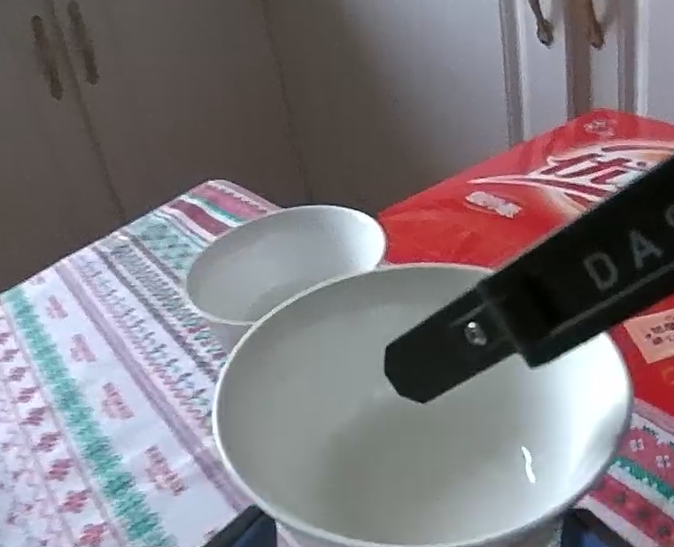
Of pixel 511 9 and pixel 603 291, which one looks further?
pixel 511 9

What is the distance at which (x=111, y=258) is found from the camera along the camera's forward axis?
0.51 metres

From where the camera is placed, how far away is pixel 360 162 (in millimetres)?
1168

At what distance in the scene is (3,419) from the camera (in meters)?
0.38

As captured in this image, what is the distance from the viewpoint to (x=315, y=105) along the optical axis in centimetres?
118.4

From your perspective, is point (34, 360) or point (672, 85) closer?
point (34, 360)

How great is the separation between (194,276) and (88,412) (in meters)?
0.10

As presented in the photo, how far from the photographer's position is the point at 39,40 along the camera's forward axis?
0.92m

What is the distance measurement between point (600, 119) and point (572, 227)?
1.817ft

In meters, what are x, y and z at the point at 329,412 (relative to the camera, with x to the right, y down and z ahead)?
(-0.003, 0.039, 0.184)

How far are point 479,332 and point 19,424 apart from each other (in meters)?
0.34

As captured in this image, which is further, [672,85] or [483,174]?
[672,85]

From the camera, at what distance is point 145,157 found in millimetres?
1112

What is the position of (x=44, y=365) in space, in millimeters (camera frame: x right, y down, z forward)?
(-199, 56, 411)

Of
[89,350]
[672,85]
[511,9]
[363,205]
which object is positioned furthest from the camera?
[363,205]

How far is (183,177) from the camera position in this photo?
1.18 m

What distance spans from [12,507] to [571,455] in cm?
29.5

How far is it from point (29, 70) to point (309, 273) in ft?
2.57

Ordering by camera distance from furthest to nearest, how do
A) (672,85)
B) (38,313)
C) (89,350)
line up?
(672,85)
(38,313)
(89,350)

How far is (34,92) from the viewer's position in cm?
94.8

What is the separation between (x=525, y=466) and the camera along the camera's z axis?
0.17 metres

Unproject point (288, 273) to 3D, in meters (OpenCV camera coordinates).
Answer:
(-0.029, 0.000, 0.395)

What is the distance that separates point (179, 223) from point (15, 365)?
0.18 meters
